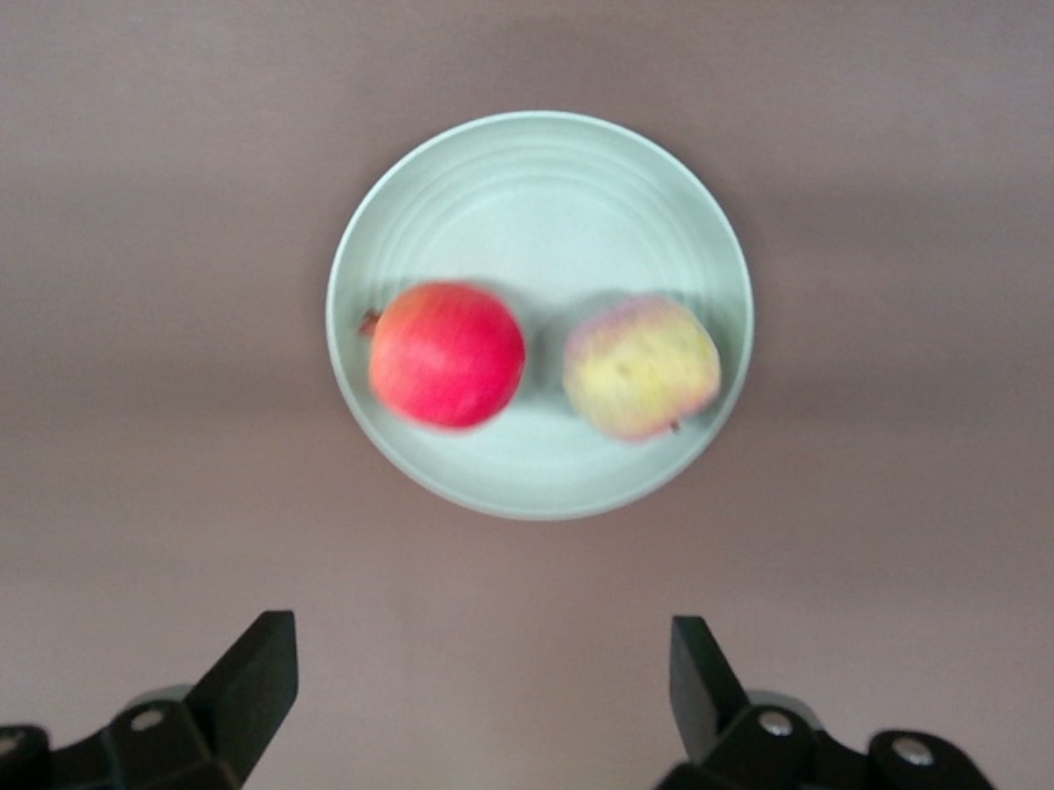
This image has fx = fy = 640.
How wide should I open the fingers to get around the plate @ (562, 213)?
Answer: 233 mm
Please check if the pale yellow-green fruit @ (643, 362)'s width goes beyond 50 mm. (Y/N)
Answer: Y
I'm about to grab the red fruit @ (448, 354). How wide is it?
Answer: 75 mm
